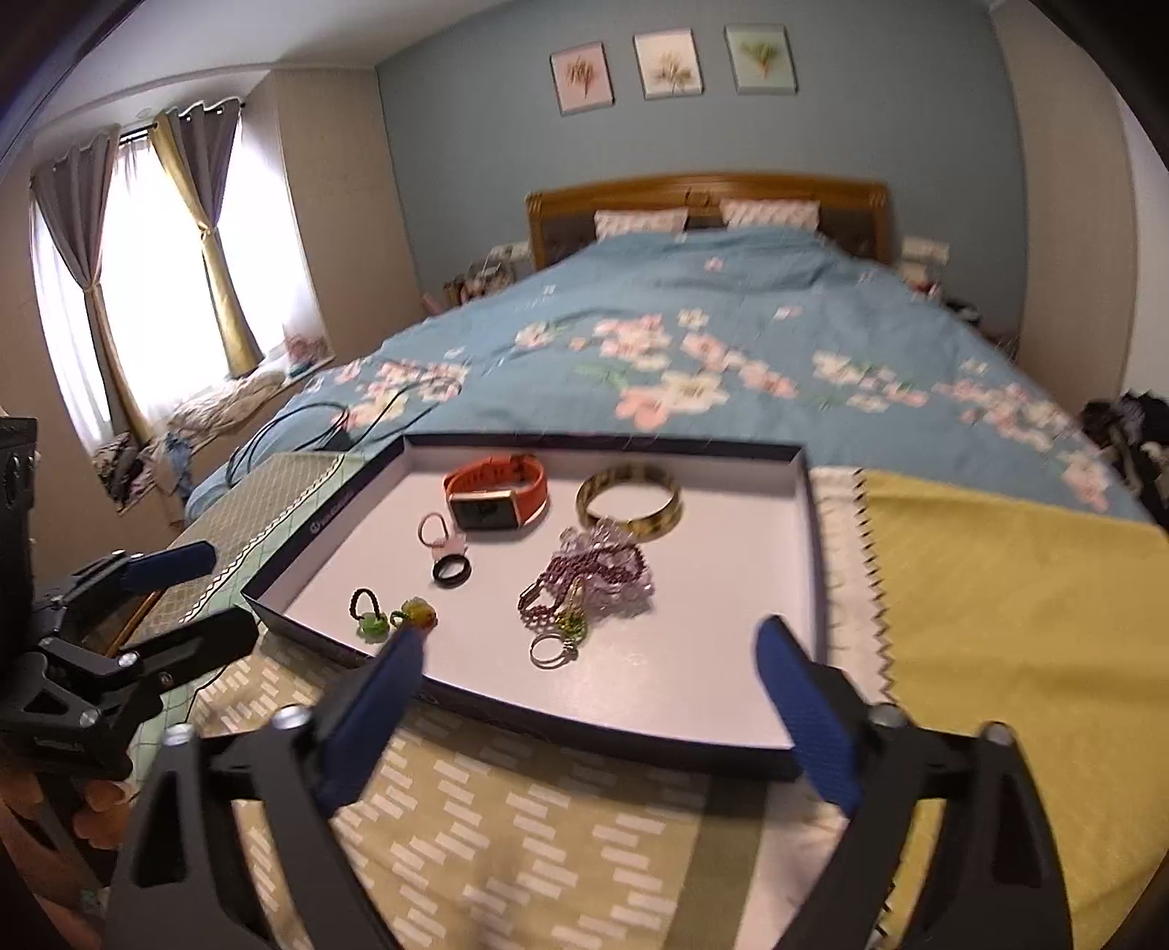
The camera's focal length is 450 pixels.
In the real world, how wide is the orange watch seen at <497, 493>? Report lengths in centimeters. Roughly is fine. 6 centimeters
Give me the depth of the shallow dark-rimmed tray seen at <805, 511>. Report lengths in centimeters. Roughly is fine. 22 centimeters
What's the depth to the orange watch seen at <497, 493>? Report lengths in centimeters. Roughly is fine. 26 centimeters
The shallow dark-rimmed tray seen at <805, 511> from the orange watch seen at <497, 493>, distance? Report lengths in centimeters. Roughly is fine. 17 centimeters
